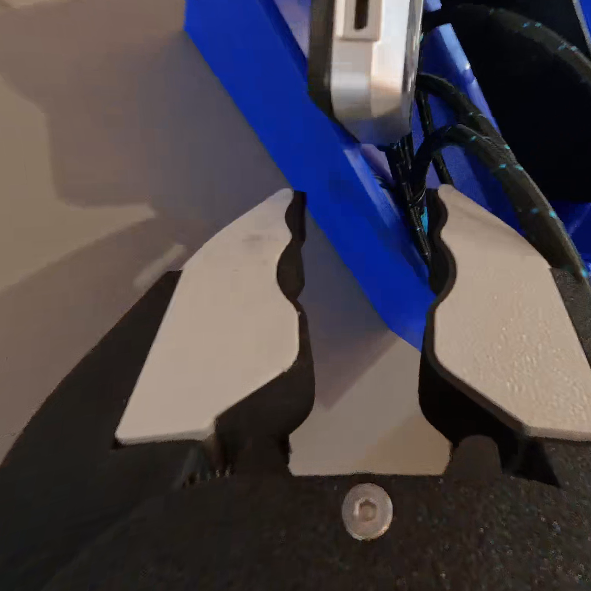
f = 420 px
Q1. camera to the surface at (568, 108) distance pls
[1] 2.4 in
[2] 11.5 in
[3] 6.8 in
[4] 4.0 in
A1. 3

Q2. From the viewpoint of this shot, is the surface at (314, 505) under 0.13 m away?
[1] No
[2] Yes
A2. 2

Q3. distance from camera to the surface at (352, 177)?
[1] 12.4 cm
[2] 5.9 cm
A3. 1

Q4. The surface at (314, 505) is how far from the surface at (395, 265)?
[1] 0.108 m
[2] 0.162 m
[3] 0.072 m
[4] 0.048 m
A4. 1

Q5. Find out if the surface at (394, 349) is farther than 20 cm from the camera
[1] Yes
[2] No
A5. 1

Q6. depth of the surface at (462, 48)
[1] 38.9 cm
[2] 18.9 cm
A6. 2

